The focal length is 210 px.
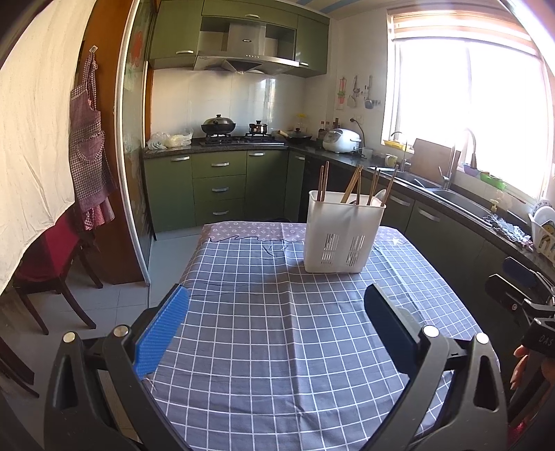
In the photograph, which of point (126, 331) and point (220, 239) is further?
point (220, 239)

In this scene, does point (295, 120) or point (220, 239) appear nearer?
point (220, 239)

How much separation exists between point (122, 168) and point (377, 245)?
1201mm

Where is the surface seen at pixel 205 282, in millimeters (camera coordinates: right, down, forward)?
(-135, 105, 386)

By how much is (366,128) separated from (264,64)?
3.663ft

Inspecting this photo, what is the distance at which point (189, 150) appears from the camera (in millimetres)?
1516

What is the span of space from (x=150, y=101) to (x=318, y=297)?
217.5 centimetres

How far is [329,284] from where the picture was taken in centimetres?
40.0

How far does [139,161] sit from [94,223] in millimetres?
646

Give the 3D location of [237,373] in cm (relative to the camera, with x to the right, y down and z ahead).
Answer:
(-5.1, 19.2, 22.9)

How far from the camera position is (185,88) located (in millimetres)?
1658

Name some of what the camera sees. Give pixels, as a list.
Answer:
- apron (88, 146)

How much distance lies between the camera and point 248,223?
609 millimetres

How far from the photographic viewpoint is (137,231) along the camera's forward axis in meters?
1.18

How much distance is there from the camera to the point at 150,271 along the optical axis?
1.38m

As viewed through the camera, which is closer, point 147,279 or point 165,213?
point 147,279

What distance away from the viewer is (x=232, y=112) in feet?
6.48

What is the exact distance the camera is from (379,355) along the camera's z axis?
254 millimetres
